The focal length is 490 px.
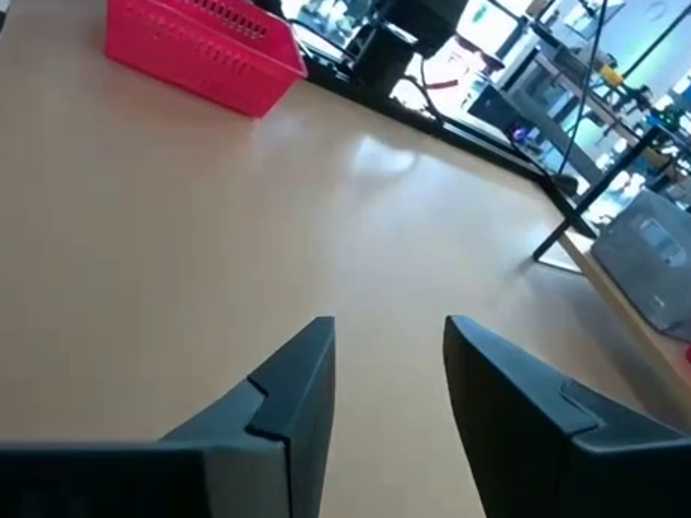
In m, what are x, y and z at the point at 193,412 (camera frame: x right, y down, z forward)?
(-0.063, 0.063, 0.203)

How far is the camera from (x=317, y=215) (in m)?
0.361

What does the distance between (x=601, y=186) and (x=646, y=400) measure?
213 mm

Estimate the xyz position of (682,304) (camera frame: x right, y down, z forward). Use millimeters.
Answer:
(308, 41, 437)

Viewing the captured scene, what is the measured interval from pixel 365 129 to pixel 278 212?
0.738 feet

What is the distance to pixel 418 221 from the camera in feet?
1.449

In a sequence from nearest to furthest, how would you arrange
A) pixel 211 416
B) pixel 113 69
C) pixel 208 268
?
pixel 211 416 < pixel 208 268 < pixel 113 69

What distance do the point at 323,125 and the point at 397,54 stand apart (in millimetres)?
154

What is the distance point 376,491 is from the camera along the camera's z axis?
0.224 m

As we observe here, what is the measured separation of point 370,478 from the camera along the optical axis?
228 millimetres

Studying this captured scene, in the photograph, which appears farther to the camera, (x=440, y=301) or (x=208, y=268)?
(x=440, y=301)

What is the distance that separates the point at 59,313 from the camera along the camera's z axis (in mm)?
202

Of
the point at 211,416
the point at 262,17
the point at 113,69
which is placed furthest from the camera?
the point at 262,17

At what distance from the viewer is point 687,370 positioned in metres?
0.423

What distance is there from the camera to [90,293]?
217mm

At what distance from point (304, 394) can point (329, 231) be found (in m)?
0.286

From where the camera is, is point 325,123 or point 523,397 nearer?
point 523,397

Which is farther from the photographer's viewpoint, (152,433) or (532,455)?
(152,433)

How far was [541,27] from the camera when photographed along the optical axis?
11.325ft

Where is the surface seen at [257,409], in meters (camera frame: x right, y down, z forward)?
(-0.012, 0.020, 0.066)

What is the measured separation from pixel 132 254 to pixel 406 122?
17.16 inches

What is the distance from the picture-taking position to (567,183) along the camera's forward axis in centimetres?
77.7

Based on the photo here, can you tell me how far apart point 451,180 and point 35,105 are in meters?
0.404
